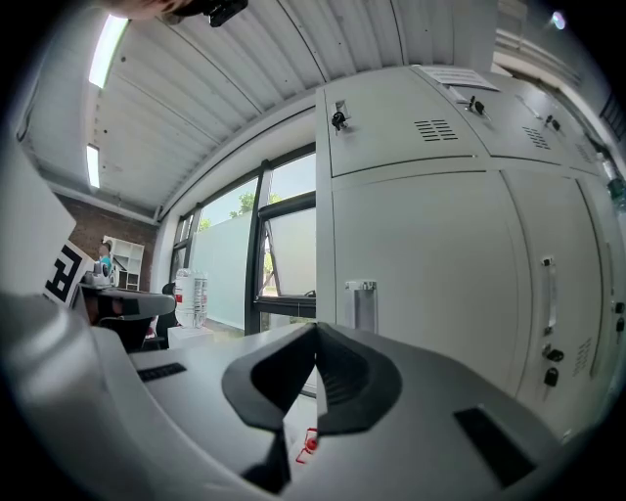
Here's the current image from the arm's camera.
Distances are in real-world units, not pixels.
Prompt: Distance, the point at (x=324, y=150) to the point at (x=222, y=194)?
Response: 218 centimeters

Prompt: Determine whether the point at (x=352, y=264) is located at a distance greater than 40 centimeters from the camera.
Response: no

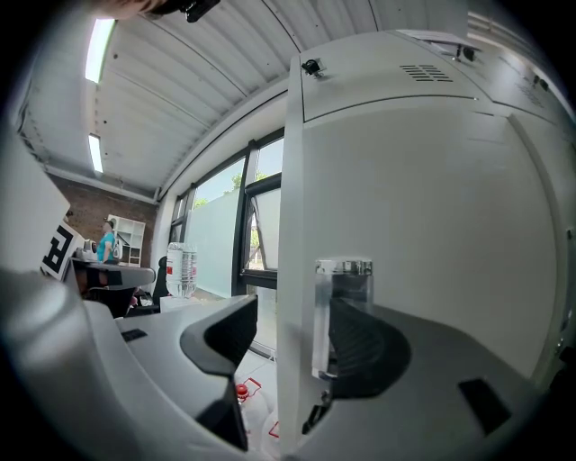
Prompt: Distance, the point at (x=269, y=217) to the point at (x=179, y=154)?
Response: 213 centimeters

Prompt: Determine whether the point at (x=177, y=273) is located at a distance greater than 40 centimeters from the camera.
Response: yes

